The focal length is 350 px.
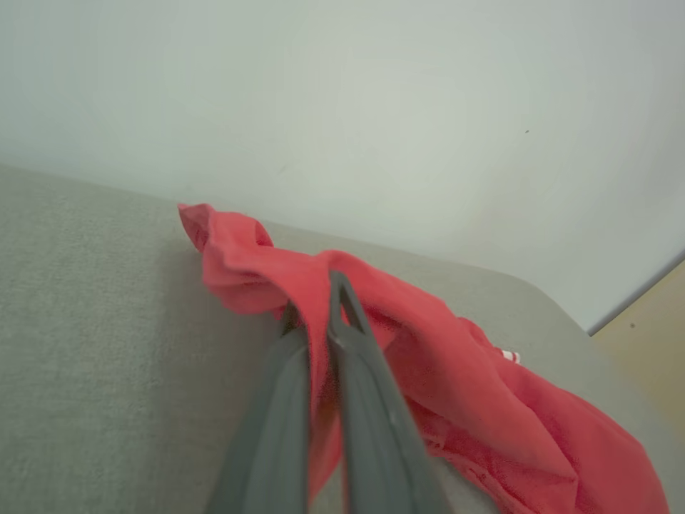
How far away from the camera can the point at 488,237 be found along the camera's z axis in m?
0.785

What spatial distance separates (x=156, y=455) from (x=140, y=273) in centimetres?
12.8

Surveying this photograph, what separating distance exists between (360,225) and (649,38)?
0.589 m

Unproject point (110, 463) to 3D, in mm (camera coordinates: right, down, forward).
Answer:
(-101, 91, 136)

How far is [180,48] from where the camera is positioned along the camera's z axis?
396 mm

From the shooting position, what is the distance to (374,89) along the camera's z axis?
20.09 inches

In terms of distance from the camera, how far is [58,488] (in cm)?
12.0

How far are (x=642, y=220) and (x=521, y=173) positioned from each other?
0.500m

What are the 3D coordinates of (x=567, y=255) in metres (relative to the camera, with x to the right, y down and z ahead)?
(0.569, -0.004, 0.924)

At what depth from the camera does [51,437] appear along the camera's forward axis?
13.1cm

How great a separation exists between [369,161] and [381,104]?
0.087 meters

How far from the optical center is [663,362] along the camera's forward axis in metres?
1.007

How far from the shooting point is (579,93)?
647 mm

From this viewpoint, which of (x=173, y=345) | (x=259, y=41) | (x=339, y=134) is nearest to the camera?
(x=173, y=345)

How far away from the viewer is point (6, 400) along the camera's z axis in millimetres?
132

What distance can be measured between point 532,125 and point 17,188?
740 mm

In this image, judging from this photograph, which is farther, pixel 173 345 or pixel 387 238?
pixel 387 238

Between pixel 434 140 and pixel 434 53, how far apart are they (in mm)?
131

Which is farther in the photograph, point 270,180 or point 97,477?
point 270,180

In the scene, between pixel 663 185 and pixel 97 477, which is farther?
pixel 663 185

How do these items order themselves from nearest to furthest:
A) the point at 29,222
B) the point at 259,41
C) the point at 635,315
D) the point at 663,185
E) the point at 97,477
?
the point at 97,477, the point at 29,222, the point at 259,41, the point at 663,185, the point at 635,315

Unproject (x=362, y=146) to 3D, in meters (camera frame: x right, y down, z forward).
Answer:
(0.030, -0.173, 0.556)

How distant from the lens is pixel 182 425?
0.164 meters
